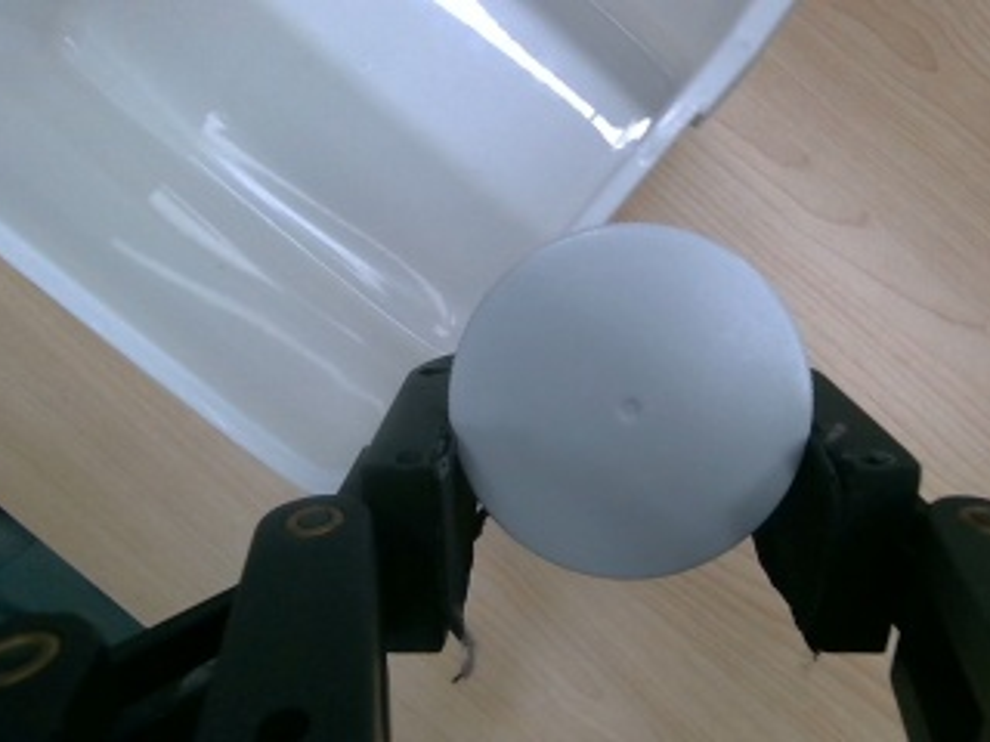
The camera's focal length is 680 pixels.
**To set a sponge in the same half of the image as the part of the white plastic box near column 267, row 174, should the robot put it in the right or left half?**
left

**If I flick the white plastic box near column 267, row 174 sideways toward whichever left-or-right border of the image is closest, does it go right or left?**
left

